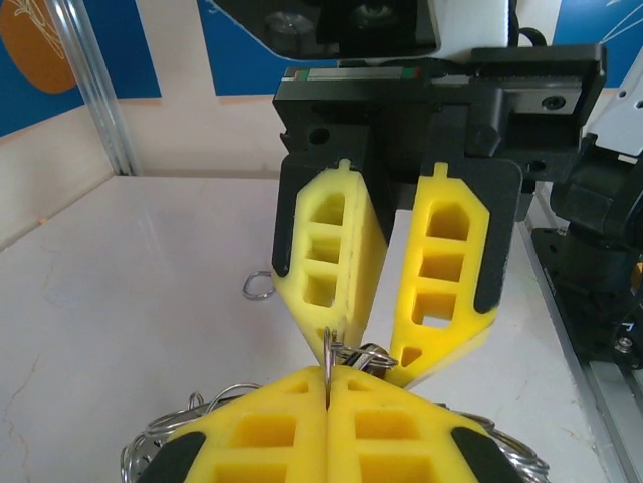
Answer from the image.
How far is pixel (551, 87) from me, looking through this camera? 10.6 cm
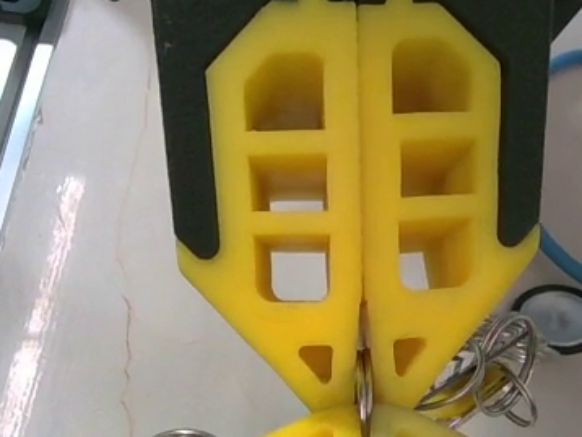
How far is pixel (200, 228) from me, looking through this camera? 8.9 cm
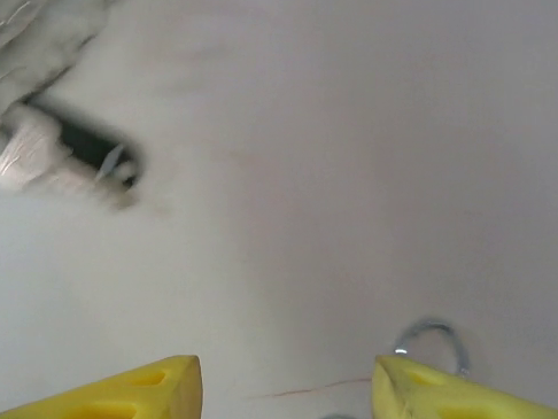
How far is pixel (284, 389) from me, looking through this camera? 20.1 cm
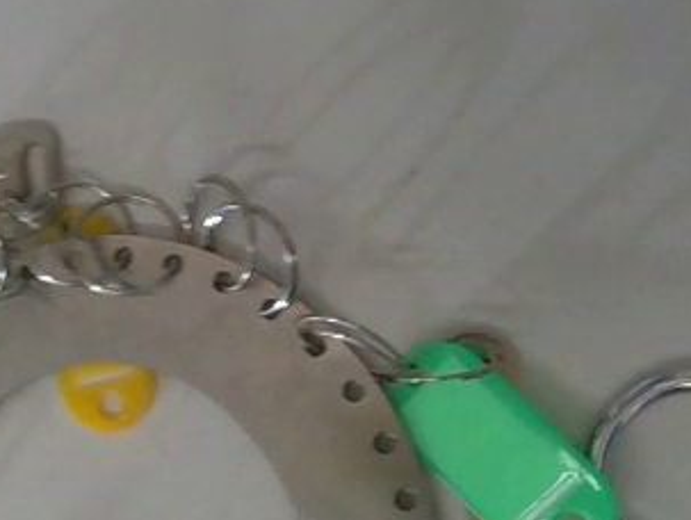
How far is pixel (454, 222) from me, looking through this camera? 17.6 cm
